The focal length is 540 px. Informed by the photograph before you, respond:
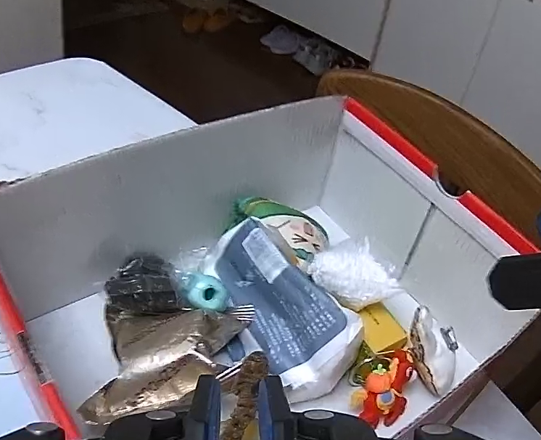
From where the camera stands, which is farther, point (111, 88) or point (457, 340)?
point (111, 88)

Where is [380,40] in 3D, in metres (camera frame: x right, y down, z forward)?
(0.439, -0.714, 2.050)

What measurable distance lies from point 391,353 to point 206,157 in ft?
0.565

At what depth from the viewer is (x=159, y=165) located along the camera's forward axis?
33.2 centimetres

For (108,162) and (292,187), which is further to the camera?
(292,187)

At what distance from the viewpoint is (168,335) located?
0.291m

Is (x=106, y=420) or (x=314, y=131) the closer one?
(x=106, y=420)

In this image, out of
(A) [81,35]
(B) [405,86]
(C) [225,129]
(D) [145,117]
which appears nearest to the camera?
(C) [225,129]

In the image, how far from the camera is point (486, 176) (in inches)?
22.77

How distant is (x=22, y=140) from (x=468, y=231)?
1.313ft

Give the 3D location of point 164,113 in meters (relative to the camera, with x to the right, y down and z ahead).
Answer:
(-0.108, -0.111, 0.548)

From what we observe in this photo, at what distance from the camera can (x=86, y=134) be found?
50.0 centimetres

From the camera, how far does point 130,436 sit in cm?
9.1

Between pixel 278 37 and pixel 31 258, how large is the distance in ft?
7.782

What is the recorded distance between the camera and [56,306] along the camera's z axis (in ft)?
1.116

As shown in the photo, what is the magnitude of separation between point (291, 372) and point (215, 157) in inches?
5.81

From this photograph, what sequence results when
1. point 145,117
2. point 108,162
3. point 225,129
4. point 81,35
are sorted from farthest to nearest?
point 81,35 > point 145,117 > point 225,129 > point 108,162

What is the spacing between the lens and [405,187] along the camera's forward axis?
380 mm

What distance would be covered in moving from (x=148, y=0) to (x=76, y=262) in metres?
2.750

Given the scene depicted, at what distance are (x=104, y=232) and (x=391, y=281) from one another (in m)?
0.186

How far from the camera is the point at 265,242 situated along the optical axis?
1.076ft

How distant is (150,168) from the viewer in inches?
12.91

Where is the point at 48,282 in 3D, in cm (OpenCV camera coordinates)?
(-14.1, 3.9, 32.4)
